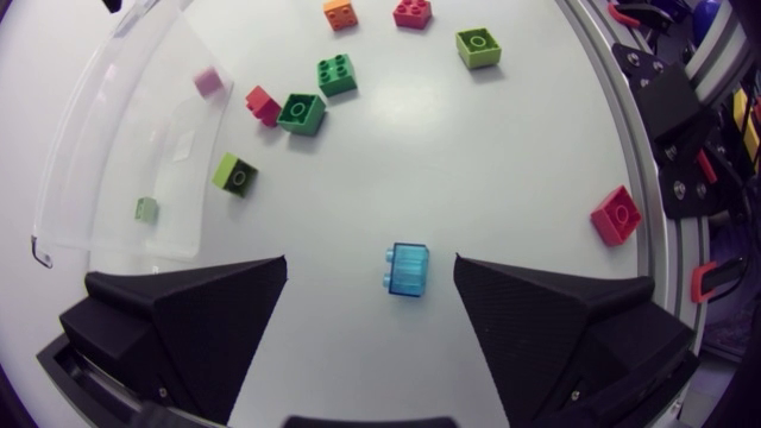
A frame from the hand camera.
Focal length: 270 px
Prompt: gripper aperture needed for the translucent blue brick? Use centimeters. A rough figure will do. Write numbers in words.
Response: Two centimetres

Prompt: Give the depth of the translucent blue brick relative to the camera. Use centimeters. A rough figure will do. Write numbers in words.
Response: Fifteen centimetres

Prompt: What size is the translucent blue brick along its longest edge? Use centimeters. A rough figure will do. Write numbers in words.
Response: Three centimetres

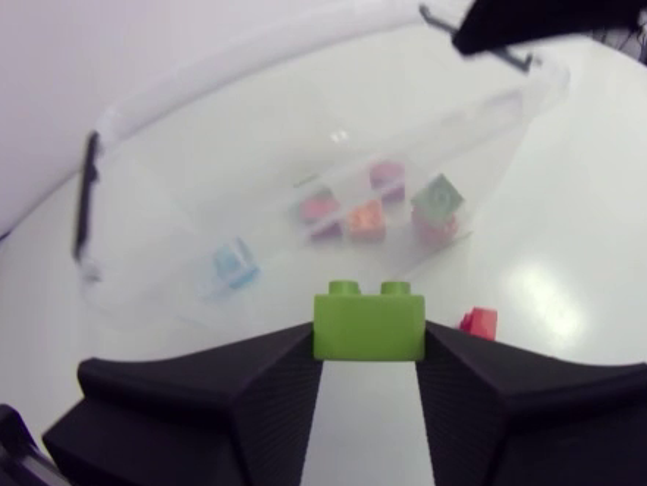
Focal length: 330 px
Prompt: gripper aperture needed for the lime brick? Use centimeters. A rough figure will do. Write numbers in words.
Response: Two centimetres

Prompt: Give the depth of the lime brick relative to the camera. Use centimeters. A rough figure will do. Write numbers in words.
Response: Ten centimetres

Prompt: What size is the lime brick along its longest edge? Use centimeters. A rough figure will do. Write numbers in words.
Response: Three centimetres

